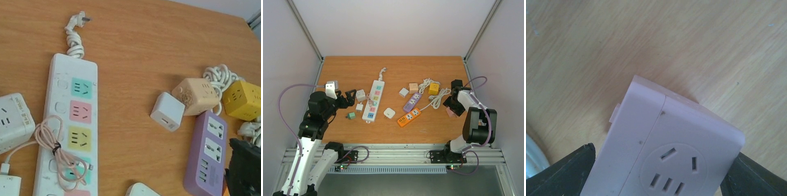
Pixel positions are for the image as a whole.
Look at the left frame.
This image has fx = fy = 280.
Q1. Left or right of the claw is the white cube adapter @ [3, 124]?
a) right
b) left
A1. b

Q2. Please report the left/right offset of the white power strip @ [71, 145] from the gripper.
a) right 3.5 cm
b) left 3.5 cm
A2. b

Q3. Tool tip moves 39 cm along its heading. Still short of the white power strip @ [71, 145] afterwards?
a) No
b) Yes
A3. a

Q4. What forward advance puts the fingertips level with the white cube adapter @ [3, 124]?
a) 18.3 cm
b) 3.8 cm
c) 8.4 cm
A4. a

